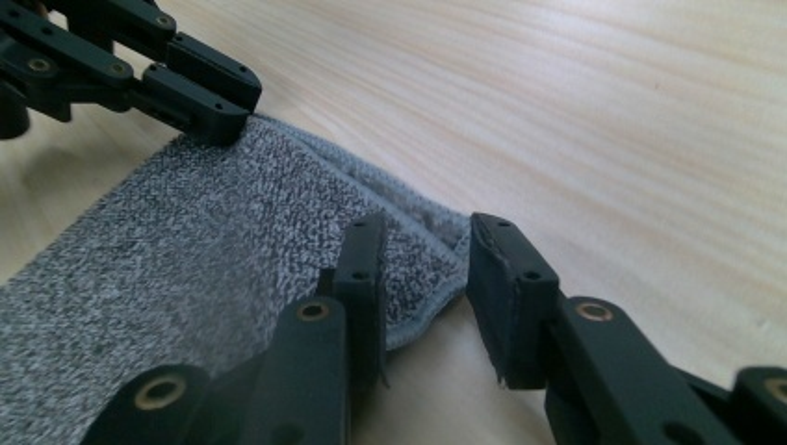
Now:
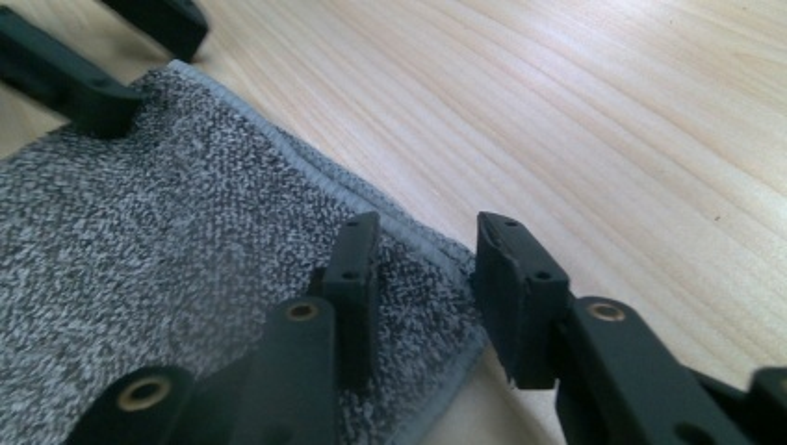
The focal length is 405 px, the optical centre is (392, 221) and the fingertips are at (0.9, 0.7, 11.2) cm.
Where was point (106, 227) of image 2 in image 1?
[188, 220]
